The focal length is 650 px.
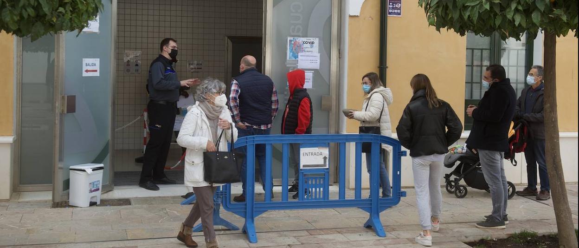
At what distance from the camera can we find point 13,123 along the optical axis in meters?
7.71

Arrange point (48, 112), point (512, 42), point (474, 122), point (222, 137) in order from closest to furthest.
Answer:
point (222, 137) < point (474, 122) < point (48, 112) < point (512, 42)

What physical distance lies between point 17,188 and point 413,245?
5018 mm

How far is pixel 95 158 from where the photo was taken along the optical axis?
7.95 m

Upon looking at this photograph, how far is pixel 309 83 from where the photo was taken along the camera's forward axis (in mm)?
8844

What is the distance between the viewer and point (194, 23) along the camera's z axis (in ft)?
41.4

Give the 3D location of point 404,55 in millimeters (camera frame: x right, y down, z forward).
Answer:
(1580, -942, 8922)

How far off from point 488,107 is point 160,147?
422 cm

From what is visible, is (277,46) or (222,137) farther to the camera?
(277,46)

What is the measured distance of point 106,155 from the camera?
8.11 m

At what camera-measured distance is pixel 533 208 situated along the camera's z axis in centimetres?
796

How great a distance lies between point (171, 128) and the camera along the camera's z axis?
855 cm

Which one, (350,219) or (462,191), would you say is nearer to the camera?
(350,219)

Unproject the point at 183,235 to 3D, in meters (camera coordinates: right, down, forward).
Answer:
(-0.96, 1.00, 5.83)

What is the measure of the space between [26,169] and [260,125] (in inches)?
119

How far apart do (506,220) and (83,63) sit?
5101 millimetres

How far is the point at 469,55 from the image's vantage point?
9688mm

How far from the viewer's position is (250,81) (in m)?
7.68

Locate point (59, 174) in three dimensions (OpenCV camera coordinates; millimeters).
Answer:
(-2640, 578, 7445)

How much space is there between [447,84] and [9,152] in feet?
19.0

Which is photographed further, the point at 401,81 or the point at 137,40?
the point at 137,40

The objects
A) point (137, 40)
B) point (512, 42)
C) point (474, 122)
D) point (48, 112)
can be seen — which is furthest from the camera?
point (137, 40)

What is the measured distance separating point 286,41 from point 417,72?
1865mm
